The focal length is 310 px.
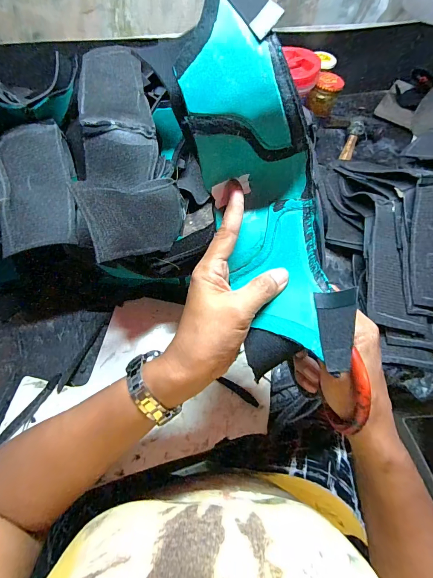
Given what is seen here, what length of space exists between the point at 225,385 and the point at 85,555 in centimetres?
20.8

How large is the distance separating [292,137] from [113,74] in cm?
33.1

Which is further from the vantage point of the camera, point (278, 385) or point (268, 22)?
point (278, 385)

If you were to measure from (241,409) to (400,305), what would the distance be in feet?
0.880

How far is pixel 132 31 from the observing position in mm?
520

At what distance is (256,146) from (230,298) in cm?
12.0

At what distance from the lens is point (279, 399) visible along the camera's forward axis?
431 millimetres

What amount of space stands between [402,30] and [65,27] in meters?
0.760

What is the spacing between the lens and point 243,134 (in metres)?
0.218

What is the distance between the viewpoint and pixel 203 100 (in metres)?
0.190

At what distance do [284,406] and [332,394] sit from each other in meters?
0.168

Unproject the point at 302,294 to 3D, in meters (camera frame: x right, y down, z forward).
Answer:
(0.068, 0.002, 0.262)

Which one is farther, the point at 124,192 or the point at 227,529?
the point at 124,192

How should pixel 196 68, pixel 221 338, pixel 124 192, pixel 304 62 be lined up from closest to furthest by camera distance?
pixel 196 68 → pixel 221 338 → pixel 124 192 → pixel 304 62

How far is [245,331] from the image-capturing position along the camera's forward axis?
24.2 cm

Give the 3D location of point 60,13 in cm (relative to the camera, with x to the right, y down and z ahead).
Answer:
(-27.8, -49.2, 46.1)

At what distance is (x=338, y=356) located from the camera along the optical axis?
0.711 feet

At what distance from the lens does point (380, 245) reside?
47.5 cm

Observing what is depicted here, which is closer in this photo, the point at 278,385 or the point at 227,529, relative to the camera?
the point at 227,529

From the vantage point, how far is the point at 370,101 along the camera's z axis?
748 mm

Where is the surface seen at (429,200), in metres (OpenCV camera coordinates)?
(0.292, -0.128, 0.448)

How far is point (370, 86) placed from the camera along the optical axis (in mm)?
812

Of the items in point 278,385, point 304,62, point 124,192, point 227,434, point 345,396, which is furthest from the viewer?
point 304,62
